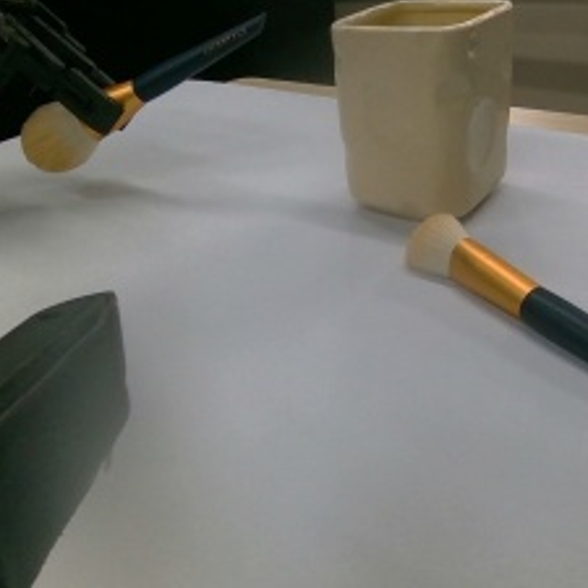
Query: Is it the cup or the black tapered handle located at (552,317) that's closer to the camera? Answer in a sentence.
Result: Comparing the cup and the black tapered handle located at (552,317), the smaller distance from the camera belongs to the black tapered handle.
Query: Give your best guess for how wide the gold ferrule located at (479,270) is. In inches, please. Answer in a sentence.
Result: A gripper closing on the gold ferrule located at (479,270) needs an opening of about 0.7 inches.
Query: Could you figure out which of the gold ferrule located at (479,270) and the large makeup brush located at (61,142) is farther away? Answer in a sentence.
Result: From the camera's viewpoint, the farther of the gold ferrule located at (479,270) and the large makeup brush located at (61,142) is the large makeup brush.
